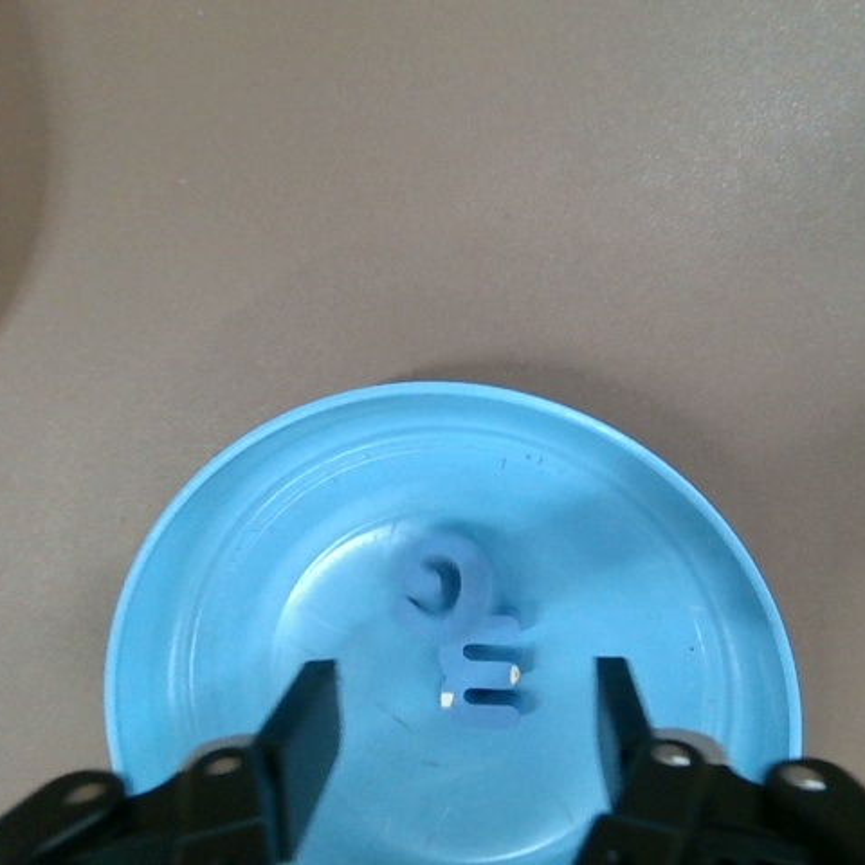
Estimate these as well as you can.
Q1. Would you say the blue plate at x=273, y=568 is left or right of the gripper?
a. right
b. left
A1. b

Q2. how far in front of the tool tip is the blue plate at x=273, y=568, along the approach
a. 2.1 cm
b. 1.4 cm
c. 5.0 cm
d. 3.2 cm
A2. c

